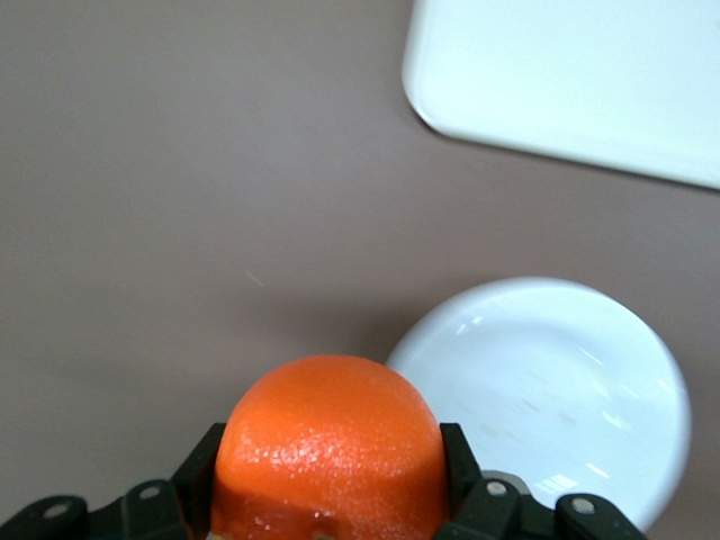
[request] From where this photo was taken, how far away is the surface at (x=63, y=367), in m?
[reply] 0.329
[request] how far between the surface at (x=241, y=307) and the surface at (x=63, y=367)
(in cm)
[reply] 14.4
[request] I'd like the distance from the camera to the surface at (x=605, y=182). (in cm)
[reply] 32.0
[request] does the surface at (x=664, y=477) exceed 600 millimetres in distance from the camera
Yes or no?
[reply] no
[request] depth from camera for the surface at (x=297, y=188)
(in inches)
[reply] 12.5
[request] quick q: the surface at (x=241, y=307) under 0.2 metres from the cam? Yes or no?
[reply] no
